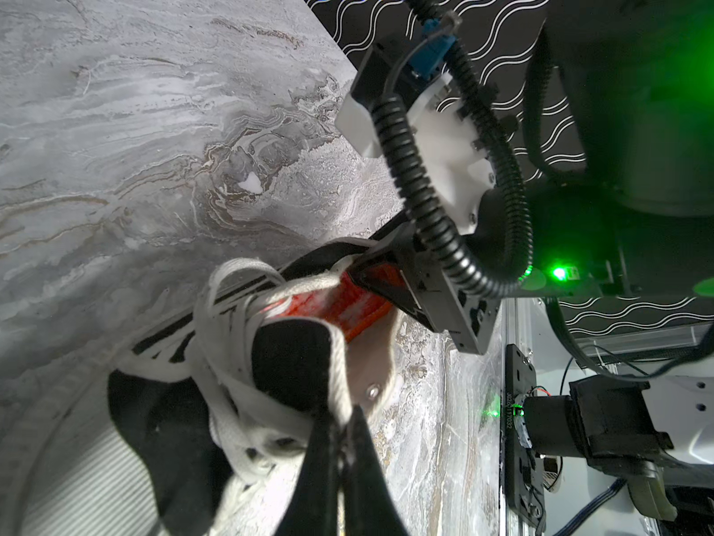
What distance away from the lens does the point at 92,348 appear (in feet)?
0.494

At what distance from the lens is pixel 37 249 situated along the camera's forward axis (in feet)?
0.479

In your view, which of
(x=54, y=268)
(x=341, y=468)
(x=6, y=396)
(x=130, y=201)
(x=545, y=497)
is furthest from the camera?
(x=545, y=497)

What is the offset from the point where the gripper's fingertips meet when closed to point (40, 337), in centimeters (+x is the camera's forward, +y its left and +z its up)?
(4.2, 14.9, 1.5)

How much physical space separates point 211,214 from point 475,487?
0.358 meters

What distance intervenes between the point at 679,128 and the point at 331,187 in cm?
25.9

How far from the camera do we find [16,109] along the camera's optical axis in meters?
0.154

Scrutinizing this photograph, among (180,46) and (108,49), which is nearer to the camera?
(108,49)

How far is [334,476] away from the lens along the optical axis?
0.224 feet

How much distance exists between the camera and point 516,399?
1.388 feet

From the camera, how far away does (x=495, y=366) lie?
43.9 centimetres

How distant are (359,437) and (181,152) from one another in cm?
22.3

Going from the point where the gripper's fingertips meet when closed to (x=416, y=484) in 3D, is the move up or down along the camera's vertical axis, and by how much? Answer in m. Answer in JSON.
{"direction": "down", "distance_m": 0.130}

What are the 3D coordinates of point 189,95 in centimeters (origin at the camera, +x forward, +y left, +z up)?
(23.1, 13.7, 13.2)

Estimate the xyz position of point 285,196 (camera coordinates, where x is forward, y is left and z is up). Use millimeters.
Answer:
(268, 66, 62)

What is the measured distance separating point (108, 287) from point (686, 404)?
49.3 centimetres

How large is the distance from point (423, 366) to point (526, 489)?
196mm

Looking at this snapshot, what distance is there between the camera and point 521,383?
451 mm

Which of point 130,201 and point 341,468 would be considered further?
point 130,201

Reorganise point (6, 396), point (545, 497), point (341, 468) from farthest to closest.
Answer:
point (545, 497)
point (6, 396)
point (341, 468)

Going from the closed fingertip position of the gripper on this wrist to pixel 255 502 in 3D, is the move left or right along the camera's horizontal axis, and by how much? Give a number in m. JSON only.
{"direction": "left", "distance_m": 0.057}

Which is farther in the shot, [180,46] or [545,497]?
[545,497]

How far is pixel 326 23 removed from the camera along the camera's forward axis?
1.514ft

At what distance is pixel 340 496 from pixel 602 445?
0.407m

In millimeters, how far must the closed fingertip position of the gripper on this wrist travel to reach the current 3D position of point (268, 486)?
132

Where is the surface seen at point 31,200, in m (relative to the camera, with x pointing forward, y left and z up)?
(0.149, 0.173, 0.033)

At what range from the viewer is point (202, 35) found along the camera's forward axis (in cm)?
26.0
